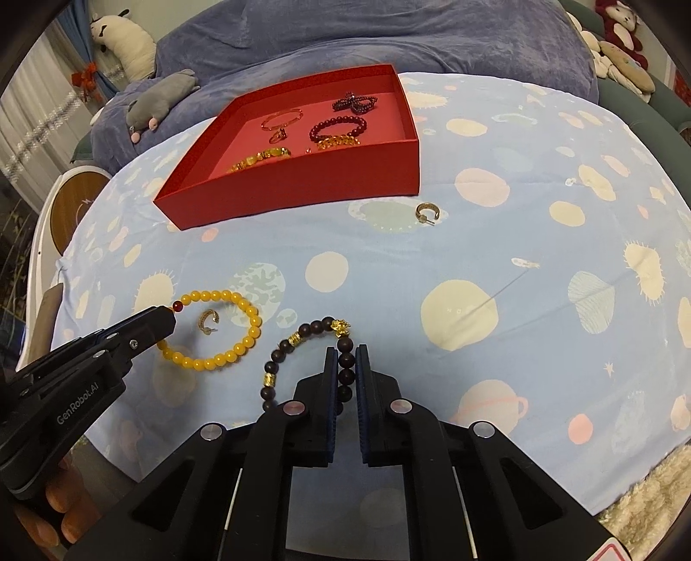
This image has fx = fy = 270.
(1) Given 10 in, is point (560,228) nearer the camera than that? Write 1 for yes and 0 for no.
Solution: 1
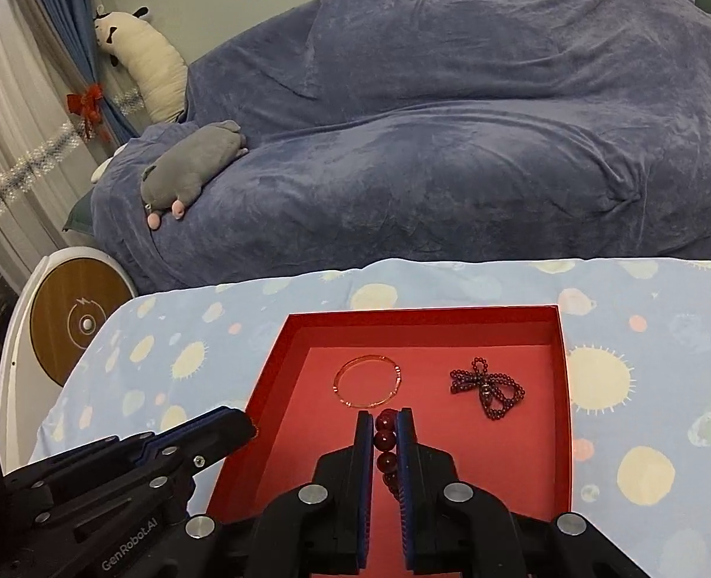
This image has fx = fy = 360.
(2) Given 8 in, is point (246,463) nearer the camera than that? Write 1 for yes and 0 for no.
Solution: 0
